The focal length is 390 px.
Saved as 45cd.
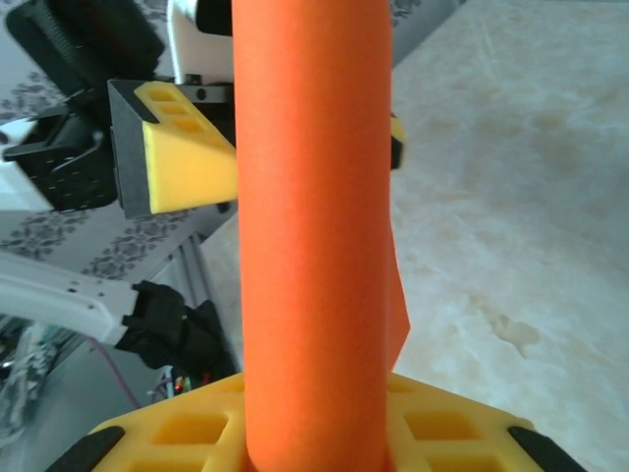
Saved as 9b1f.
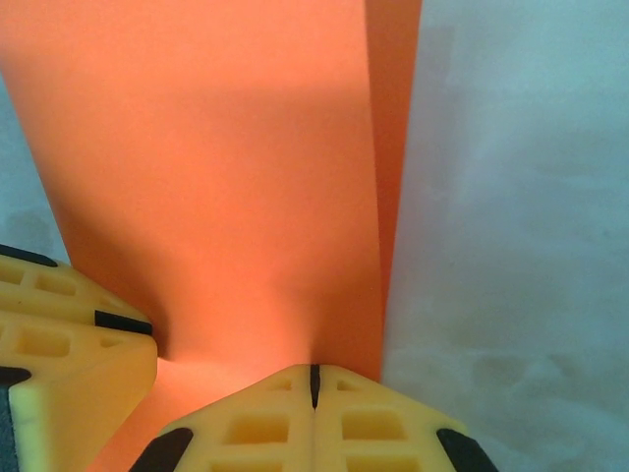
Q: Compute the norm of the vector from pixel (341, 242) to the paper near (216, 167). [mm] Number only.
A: 34
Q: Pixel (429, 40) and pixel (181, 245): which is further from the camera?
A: pixel (181, 245)
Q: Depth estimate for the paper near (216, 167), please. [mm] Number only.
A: 91
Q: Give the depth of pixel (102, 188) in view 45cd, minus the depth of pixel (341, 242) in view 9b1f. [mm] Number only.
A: 199
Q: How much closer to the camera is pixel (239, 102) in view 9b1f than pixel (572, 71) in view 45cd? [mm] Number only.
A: 404
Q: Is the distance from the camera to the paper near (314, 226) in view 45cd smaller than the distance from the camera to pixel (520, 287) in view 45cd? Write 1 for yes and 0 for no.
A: 1
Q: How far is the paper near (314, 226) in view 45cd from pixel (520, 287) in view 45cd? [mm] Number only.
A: 384
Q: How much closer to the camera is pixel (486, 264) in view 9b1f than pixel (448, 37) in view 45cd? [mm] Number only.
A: 615
